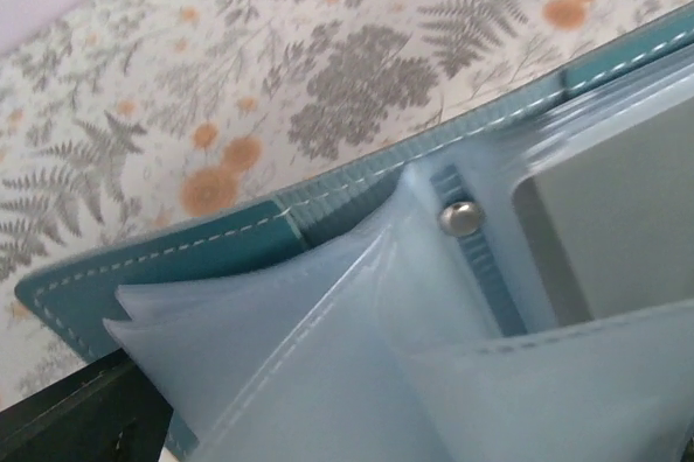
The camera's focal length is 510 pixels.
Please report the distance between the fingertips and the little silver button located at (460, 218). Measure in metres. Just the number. 0.04
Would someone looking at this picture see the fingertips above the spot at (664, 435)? yes
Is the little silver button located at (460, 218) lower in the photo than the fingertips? no
